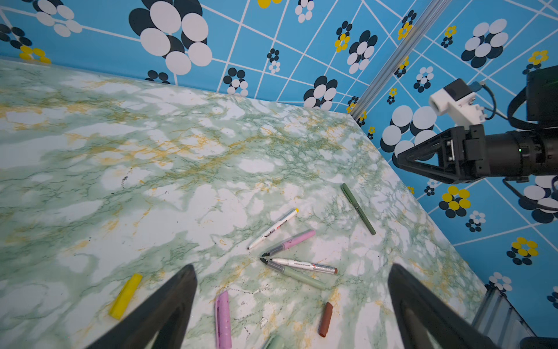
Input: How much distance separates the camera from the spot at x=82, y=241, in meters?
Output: 0.239 meters
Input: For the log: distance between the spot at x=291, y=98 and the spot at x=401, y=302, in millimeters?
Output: 691 millimeters
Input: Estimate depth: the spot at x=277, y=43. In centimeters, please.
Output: 55.5 centimeters
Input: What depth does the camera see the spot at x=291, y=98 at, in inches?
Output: 28.1 inches
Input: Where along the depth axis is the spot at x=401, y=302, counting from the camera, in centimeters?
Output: 8.5 centimeters
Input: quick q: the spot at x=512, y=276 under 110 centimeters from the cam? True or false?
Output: true
